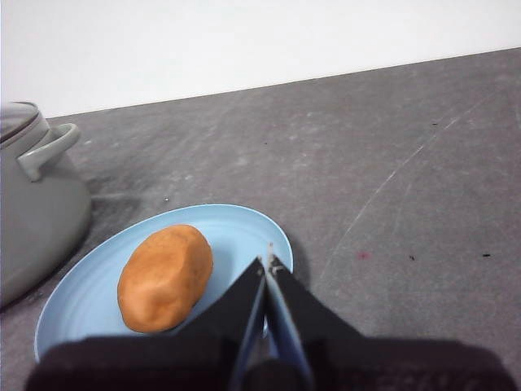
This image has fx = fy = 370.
Say someone nudges the potato near x=165, y=274 straight away from the middle of the picture. Would it slide left or right? Left
Does hugging the right side of the frame give less or more clearance from the light-blue plate near x=80, y=309 than hugging the left side? More
